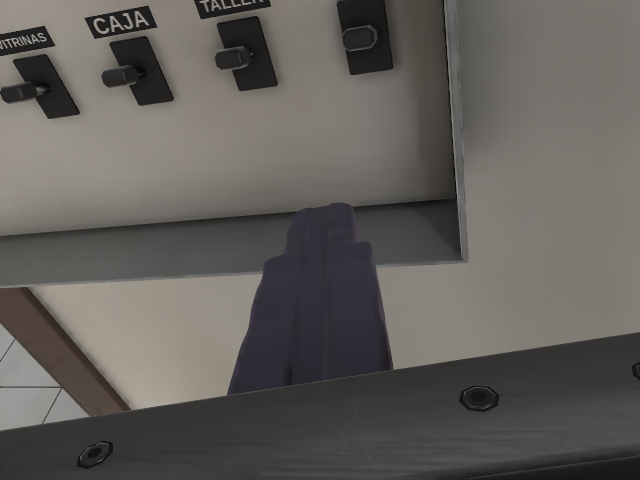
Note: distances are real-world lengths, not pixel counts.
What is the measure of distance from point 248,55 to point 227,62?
13 millimetres

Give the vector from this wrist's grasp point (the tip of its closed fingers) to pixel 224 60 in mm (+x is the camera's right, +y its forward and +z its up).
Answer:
(-50, 83, 89)

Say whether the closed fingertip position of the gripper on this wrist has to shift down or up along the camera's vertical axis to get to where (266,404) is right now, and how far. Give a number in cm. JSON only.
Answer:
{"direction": "down", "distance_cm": 2.3}

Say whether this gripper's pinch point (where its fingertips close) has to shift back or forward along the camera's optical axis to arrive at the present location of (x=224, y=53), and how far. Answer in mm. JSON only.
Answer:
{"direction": "forward", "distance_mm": 83}

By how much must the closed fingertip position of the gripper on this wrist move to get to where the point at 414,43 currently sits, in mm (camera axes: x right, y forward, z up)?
(47, 97, 102)

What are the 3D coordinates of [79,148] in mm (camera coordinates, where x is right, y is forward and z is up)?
(-162, 362, 62)

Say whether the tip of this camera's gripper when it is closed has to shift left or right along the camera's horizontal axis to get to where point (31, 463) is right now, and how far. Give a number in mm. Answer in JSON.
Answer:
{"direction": "left", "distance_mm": 41}

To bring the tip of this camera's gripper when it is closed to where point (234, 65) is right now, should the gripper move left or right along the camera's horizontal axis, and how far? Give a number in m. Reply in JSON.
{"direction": "left", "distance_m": 0.046}

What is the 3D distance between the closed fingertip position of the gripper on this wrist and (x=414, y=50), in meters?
0.148

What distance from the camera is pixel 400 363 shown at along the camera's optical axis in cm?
57.7

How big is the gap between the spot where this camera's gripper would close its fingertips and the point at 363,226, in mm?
166

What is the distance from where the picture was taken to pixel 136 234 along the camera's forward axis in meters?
0.398

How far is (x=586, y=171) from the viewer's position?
385 millimetres

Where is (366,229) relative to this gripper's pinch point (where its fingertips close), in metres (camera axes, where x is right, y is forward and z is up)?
(0.027, 0.161, 0.006)

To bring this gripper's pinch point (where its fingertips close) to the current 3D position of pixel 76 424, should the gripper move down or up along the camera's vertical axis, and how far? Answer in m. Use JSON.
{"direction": "down", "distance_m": 0.028}

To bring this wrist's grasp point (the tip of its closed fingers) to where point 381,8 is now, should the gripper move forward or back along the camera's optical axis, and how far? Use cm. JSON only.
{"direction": "forward", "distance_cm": 8.4}

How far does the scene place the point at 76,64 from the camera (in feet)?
1.044

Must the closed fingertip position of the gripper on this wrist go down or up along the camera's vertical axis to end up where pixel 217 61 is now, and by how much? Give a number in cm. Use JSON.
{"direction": "up", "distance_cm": 8.9}
